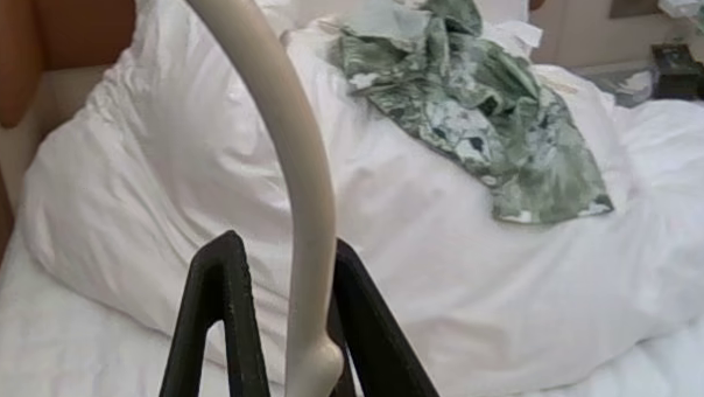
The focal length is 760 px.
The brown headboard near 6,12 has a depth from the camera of 1411 mm.
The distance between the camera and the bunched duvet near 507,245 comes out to 1003 mm.
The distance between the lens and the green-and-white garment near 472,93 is 1021 mm.
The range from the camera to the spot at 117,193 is 1121 mm.
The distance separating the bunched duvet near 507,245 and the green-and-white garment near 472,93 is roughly 195 mm.
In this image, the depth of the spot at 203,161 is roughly 995 mm.
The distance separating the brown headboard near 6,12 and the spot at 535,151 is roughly 1009 mm.
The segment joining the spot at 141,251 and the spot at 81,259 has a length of 132 mm.
